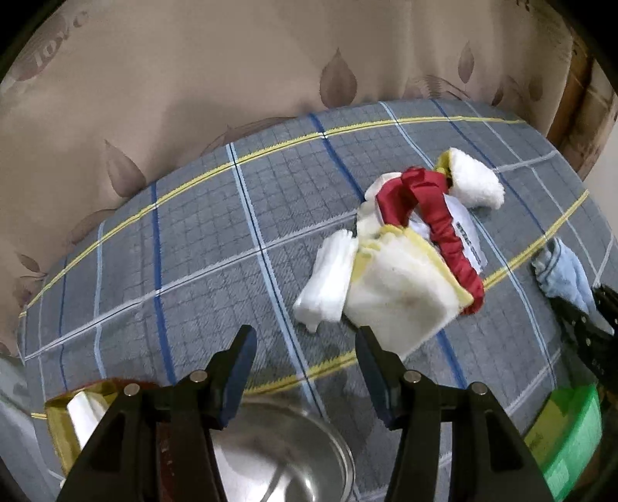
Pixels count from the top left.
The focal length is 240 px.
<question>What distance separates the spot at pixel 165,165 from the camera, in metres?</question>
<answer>It's about 0.229 m away.</answer>
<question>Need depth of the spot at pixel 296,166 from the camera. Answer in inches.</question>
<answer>Close to 9.0 in.</answer>
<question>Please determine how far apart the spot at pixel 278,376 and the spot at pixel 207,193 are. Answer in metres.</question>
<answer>I'd say 0.189 m.</answer>
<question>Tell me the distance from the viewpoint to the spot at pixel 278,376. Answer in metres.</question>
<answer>Somewhere near 0.152 m.</answer>
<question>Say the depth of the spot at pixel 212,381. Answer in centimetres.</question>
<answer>The camera is 7.4 cm from the spot at pixel 212,381.</answer>
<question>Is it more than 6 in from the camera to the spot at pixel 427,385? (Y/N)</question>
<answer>N</answer>
